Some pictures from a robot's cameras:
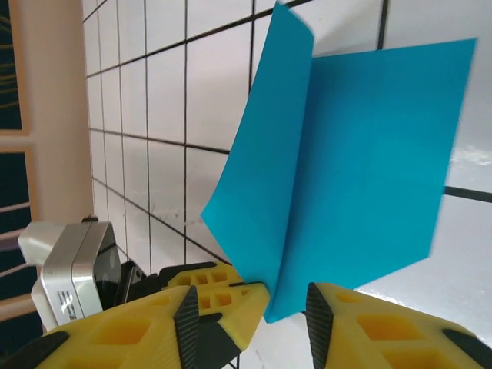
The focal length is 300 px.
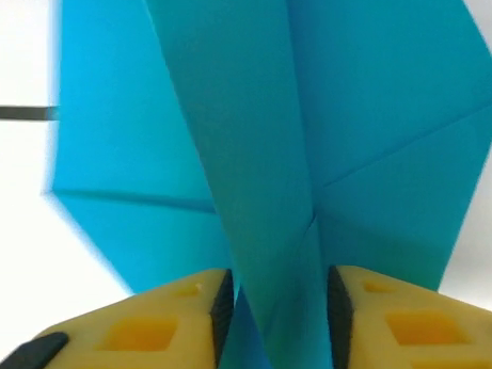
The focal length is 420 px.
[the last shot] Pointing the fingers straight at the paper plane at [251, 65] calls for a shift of 0.6 centimeters left and 4.7 centimeters up.
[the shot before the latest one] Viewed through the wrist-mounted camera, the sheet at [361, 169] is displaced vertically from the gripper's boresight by 0.8 centimeters up.
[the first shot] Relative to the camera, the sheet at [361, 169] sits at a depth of 16.4 centimeters.
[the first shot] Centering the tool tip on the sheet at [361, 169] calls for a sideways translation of 6.0 centimeters right.
